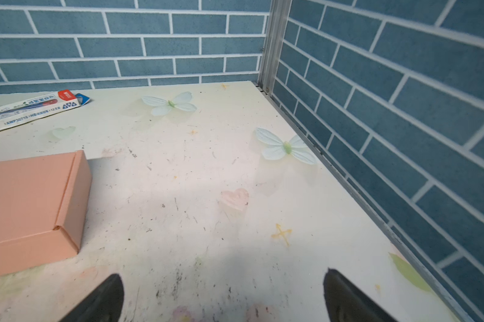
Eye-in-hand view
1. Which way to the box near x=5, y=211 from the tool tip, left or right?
Left.
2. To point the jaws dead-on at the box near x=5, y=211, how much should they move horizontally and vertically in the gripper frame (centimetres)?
Left 19.4 centimeters; down 3.2 centimeters.
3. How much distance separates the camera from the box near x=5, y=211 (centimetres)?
18.8 centimeters.
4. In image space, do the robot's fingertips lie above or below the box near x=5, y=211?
Below.
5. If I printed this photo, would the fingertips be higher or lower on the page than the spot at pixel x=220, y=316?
Higher.
